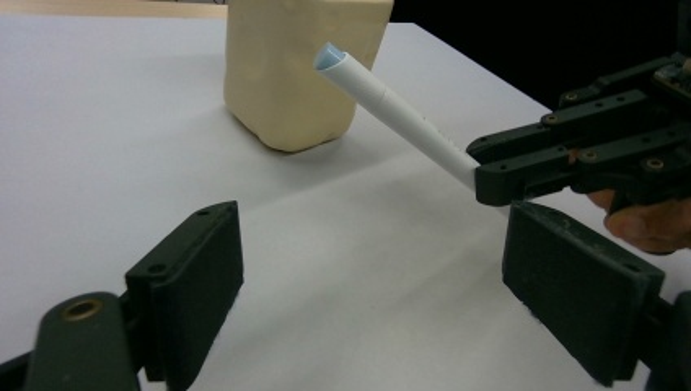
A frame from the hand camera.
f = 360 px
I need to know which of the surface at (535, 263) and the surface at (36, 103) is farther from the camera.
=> surface at (36, 103)
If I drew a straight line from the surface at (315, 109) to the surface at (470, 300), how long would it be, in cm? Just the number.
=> 15.6
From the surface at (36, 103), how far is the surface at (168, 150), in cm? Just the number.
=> 9.0
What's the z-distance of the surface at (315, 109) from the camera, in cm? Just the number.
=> 23.6
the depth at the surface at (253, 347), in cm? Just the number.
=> 16.0
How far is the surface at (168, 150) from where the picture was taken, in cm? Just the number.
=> 23.2
